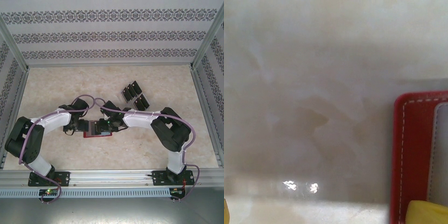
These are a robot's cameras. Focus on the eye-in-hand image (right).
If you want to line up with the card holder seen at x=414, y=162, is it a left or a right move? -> right
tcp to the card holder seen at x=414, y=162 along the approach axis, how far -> about 0.007 m
